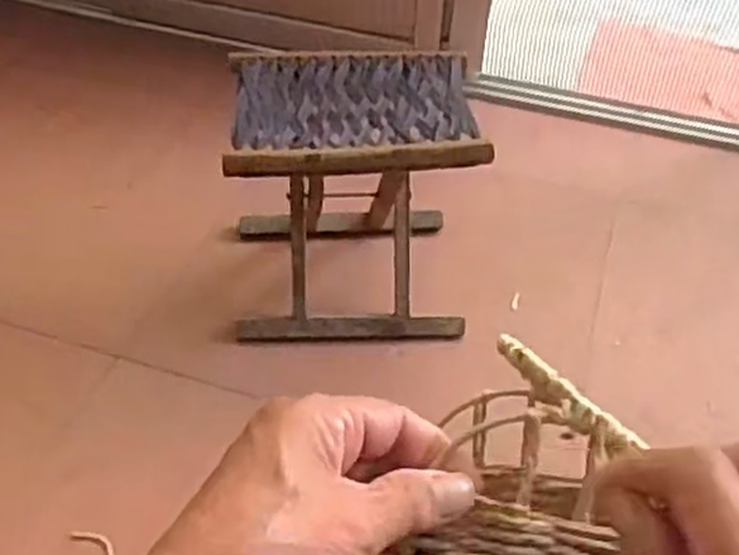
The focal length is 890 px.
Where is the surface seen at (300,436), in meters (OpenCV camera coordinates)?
(-0.026, 0.060, 0.333)

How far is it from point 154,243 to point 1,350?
11.71 inches

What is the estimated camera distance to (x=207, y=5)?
1710mm

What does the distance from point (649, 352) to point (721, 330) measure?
12.0cm

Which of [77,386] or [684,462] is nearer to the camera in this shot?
[684,462]

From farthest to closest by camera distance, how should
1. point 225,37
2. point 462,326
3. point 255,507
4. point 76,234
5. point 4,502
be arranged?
point 225,37, point 76,234, point 462,326, point 4,502, point 255,507

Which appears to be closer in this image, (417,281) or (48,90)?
(417,281)

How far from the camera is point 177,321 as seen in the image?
1221 mm

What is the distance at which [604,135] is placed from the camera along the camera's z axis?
1543 mm

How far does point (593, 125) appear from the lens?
61.42 inches

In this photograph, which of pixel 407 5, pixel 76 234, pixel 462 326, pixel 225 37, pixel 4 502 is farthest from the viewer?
pixel 225 37

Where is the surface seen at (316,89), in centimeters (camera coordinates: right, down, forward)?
(-6.8, -23.9, 112.9)

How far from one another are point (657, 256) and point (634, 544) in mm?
1097

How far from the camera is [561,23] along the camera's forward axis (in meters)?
2.062

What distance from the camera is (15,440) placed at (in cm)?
107.5

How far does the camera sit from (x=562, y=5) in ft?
6.819

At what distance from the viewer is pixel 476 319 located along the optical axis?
1.239 meters

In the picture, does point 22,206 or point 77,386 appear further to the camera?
point 22,206

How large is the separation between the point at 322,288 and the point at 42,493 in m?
0.465

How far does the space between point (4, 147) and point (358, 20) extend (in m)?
0.672

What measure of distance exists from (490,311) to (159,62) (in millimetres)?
865

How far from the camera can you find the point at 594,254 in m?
1.373

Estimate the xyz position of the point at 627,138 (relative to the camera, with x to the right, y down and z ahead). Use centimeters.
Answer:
(44.0, -23.7, 153.2)
